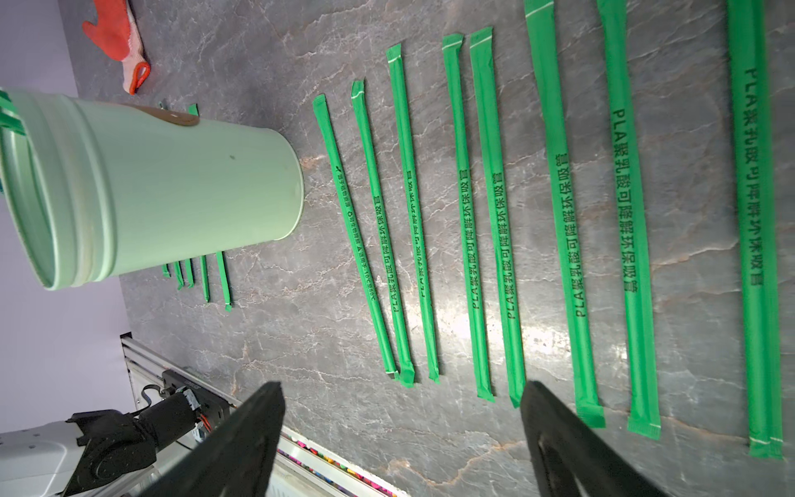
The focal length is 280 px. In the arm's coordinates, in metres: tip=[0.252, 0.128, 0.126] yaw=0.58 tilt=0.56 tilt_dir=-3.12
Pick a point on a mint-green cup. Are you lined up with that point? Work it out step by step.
Mint-green cup: at (131, 192)
Going straight down, the gripper lands at: (477, 294)
Offset right in the picture ≈ -0.171 m
Offset up in the picture ≈ 0.064 m
Picture right, in the arm's axes = (cos(yaw), sin(yaw)) = (cos(0.58), sin(0.58)) = (0.836, 0.548)
Picture up, in the arm's axes = (-sin(yaw), cos(yaw)) = (-0.548, 0.836)
Move = offset right × picture right + offset up × picture up = -0.171 × (0.836, 0.548) + 0.064 × (-0.548, 0.836) = (-0.178, -0.040) m
Target = tip + move = (0.252, 0.128) + (-0.178, -0.040) = (0.074, 0.088) m
Length of the move = √((-0.178)² + (-0.040)²) = 0.182 m
Lined up (within 0.02 m)? 0.182 ≥ 0.02, so no
